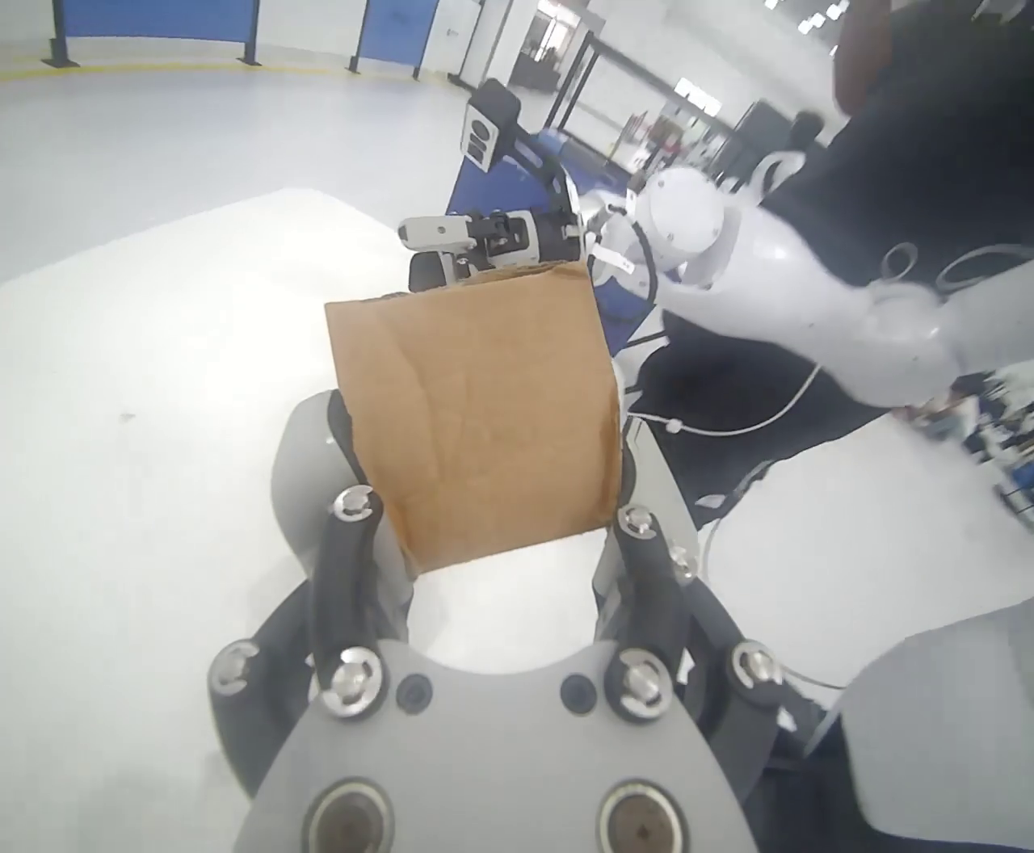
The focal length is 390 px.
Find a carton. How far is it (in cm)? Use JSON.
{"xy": [472, 421], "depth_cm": 11.4}
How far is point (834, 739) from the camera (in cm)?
52.0
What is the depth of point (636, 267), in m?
0.30
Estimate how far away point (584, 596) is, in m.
0.34
